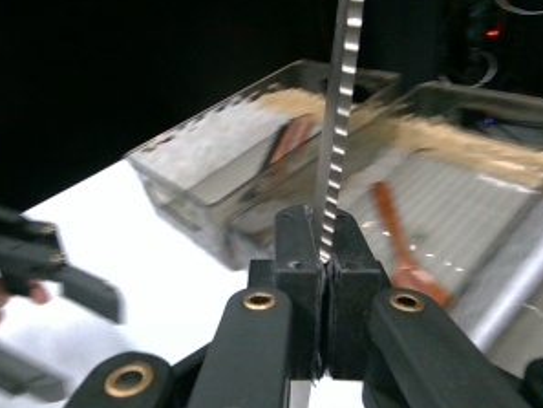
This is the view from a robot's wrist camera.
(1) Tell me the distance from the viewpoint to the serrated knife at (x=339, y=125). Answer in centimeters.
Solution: The serrated knife at (x=339, y=125) sits 7.7 cm from the camera.
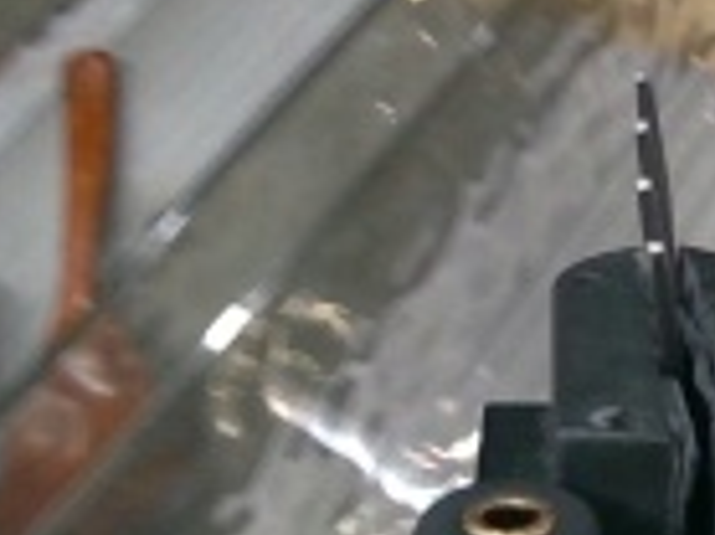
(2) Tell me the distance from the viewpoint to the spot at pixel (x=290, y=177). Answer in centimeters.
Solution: The spot at pixel (x=290, y=177) sits 23.9 cm from the camera.
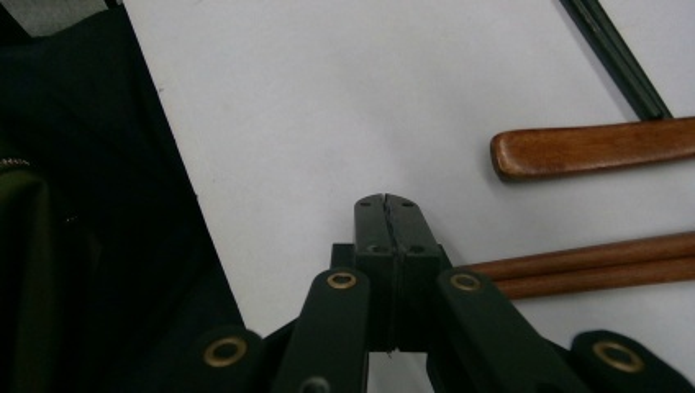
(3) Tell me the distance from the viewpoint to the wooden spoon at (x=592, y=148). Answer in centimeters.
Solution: The wooden spoon at (x=592, y=148) sits 10.6 cm from the camera.
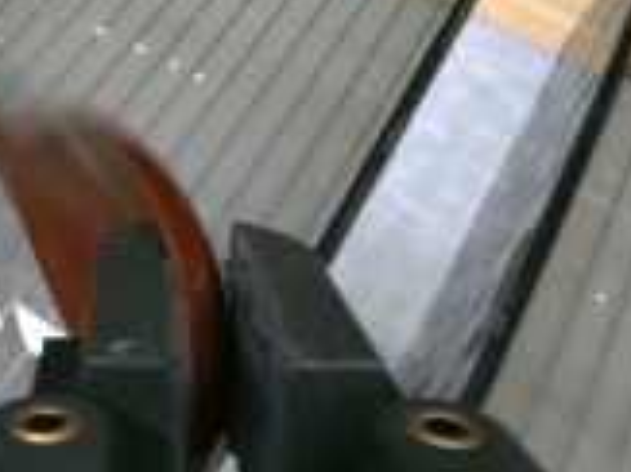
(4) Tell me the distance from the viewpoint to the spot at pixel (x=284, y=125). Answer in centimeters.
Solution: The spot at pixel (x=284, y=125) sits 23.8 cm from the camera.
